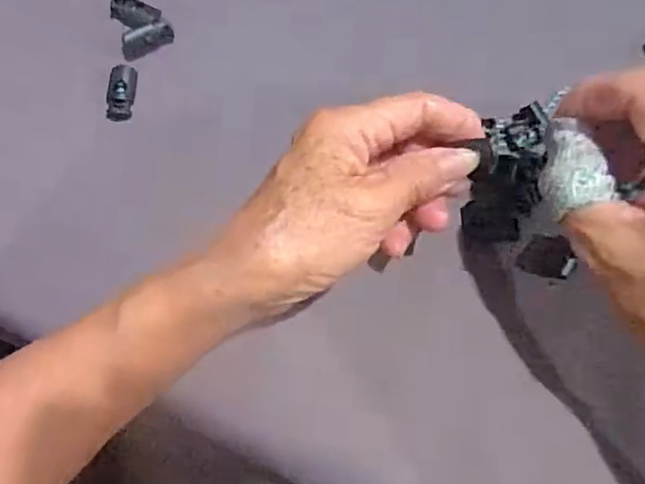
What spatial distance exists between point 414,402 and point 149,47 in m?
0.231

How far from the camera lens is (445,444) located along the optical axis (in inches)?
11.89

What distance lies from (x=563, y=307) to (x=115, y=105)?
0.249 meters

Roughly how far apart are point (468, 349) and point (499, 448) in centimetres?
4.7

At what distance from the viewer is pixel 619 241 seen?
0.794ft

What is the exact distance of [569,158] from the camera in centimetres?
25.5

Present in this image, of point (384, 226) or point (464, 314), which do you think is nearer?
point (384, 226)

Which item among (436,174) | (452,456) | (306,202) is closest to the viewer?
(306,202)

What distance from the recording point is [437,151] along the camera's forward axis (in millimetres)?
274

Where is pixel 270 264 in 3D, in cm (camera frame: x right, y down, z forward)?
(-2.1, 0.9, 23.8)

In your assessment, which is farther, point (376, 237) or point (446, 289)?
point (446, 289)

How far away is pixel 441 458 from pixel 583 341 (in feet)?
0.291

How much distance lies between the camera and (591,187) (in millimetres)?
249

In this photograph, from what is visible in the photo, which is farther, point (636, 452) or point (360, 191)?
point (636, 452)

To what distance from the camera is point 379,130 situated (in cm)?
26.1

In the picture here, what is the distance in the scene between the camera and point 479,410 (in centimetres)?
30.8

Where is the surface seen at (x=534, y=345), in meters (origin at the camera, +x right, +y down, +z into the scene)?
(0.100, 0.050, 0.322)

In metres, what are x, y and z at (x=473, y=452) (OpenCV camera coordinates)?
(0.068, 0.097, 0.304)

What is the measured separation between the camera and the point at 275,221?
240mm

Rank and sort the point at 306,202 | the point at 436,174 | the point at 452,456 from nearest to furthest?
1. the point at 306,202
2. the point at 436,174
3. the point at 452,456

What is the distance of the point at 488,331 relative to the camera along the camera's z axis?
0.317m

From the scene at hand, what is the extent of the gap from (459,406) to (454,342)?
0.030m

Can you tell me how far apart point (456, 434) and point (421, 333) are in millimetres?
48
